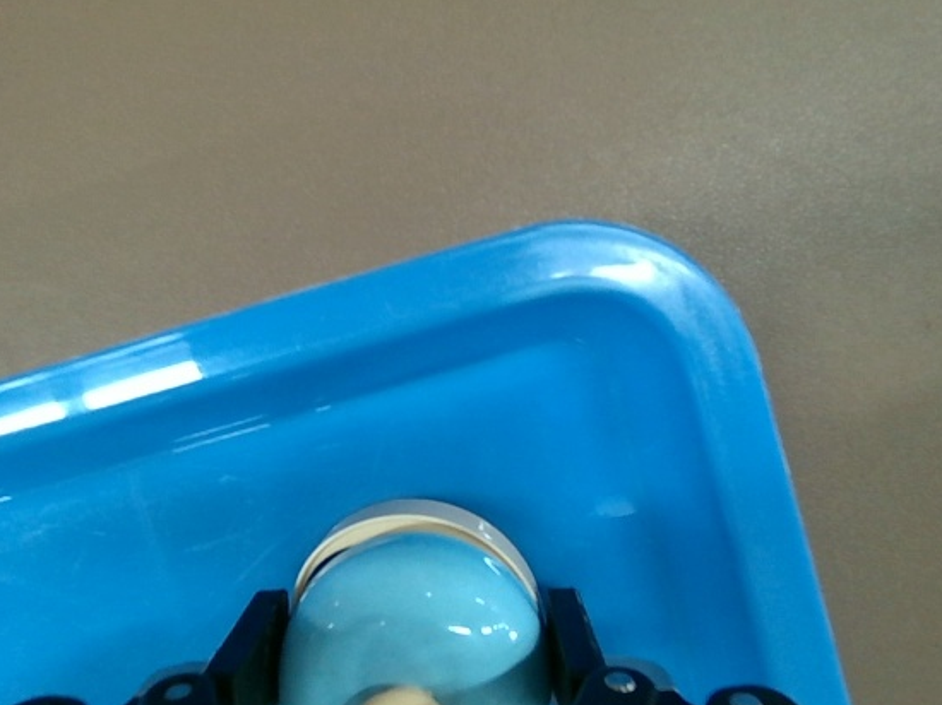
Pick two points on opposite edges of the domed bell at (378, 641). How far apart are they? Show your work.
Actual span ≈ 5.2 cm
Endpoints: (285, 641), (543, 641)
Apparent span = 543 − 285 = 258 px
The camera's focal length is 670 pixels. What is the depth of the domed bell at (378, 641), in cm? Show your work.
Distance from the camera = focal length × actual span / apparent span = 670 × 5.2 / 258 = 13.5 cm
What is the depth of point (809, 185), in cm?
15.8
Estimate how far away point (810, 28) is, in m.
0.16
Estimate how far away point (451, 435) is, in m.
0.16
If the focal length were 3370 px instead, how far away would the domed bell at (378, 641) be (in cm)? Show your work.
Distance from the camera = focal length × actual span / apparent span = 3370 × 5.2 / 258 = 67.9 cm
